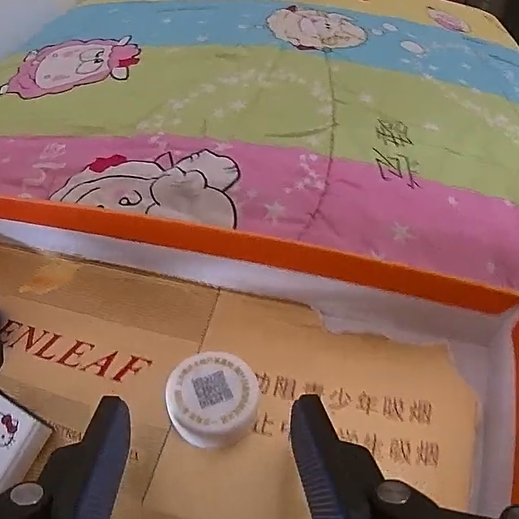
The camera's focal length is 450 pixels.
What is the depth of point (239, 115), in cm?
24.8
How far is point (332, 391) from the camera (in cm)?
14.6
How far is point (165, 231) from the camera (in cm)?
15.9
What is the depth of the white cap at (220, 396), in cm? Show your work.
True size ≈ 3.0 cm
Opposite edges: (168, 414), (259, 384)
Size in the image = sqrt((259 - 168)^2 + (414 - 384)^2) = 96 px
Depth = focal length * true size / size in the image = 450 * 3.0 / 96 = 14.1 cm
